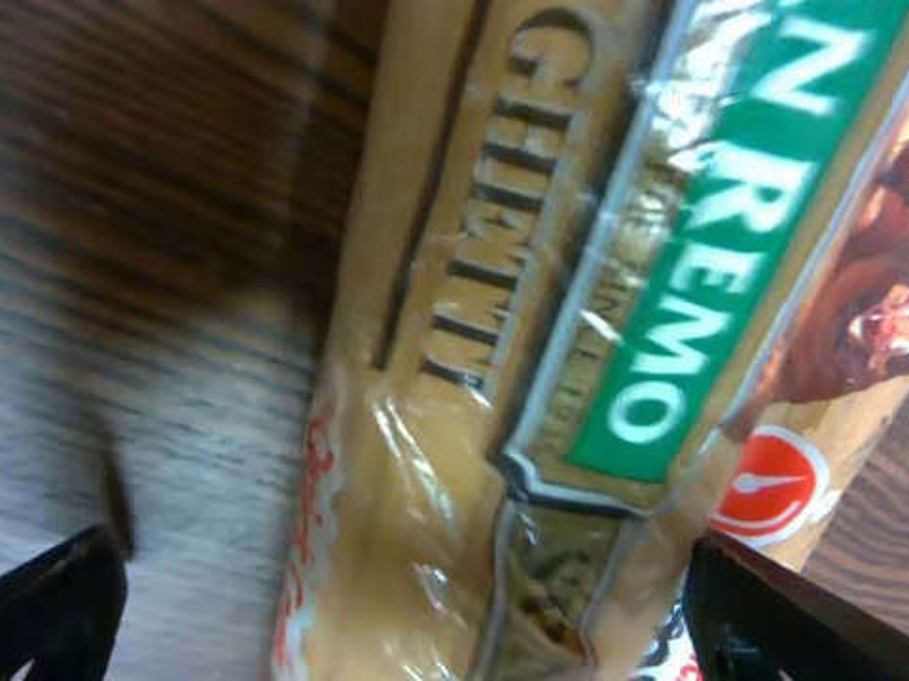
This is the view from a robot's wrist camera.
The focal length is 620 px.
the packet located at [561, 341] left-right offset = Right: 1.8 cm.
